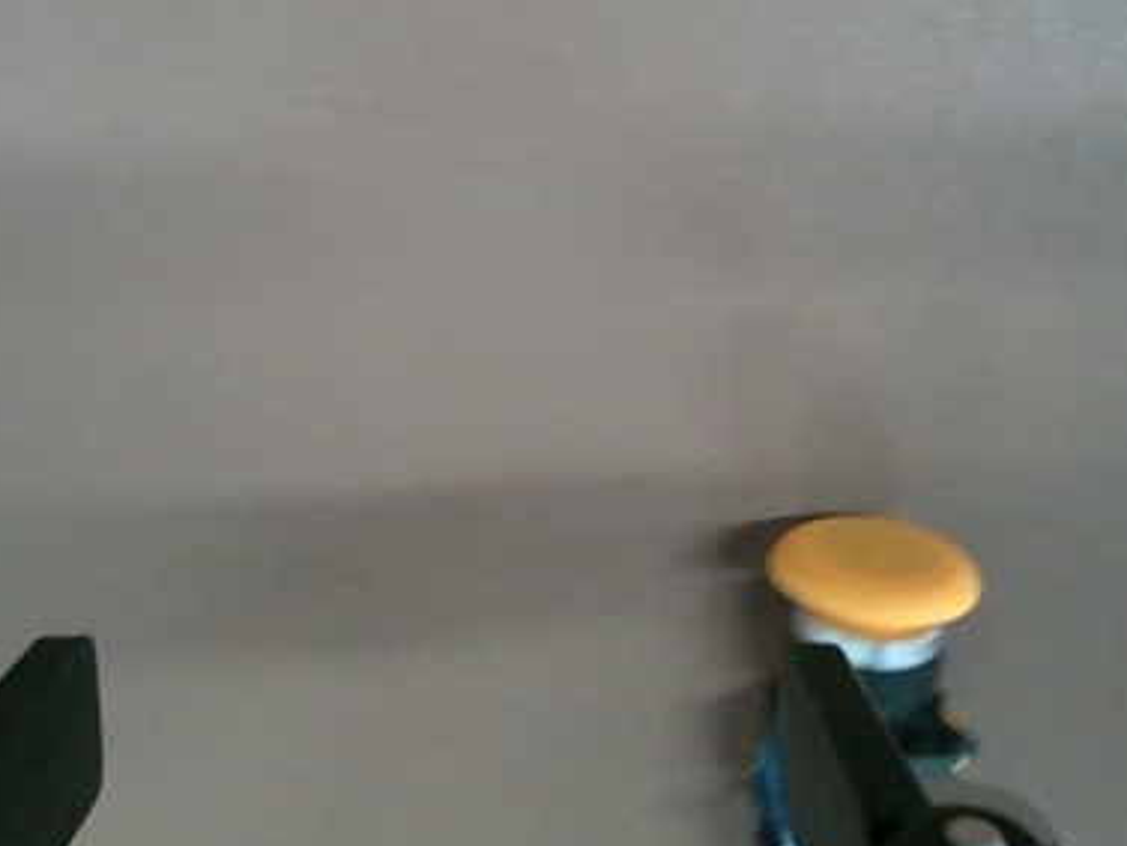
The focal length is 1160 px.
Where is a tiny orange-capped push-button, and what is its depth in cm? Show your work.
Pixel: (877, 578)
Opposite edges: (769, 578), (979, 578)
Apparent span = 979 - 769 = 210 px
Actual span: about 3.9 cm
Depth = focal length * actual span / apparent span = 1160 * 3.9 / 210 = 21.5 cm
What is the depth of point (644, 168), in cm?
23.1
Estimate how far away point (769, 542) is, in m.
0.244
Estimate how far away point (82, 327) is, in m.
0.235
